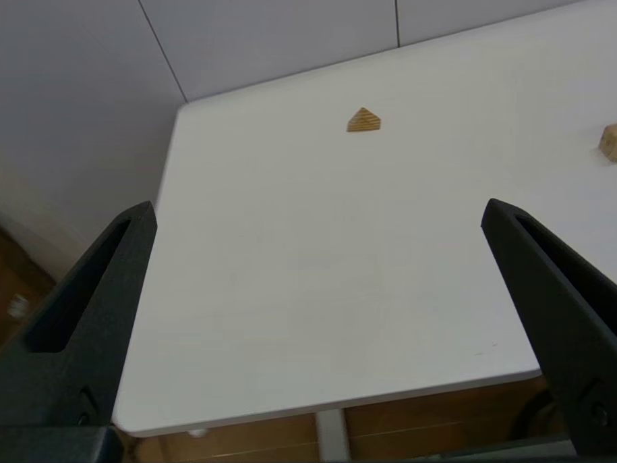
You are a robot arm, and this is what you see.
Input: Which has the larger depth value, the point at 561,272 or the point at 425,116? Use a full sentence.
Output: Measured from the camera, the farther of the point at 561,272 and the point at 425,116 is the point at 425,116.
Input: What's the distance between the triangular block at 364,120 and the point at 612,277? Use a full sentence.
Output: The actual distance between the triangular block at 364,120 and the point at 612,277 is close to 36.1cm.
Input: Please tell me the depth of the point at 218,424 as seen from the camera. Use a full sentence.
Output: Judging by eye, the point at 218,424 is 40.4cm from the camera.
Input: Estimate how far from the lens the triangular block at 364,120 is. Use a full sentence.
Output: The triangular block at 364,120 has a depth from the camera of 63.1cm.
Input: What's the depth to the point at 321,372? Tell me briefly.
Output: The depth of the point at 321,372 is 40.4cm.
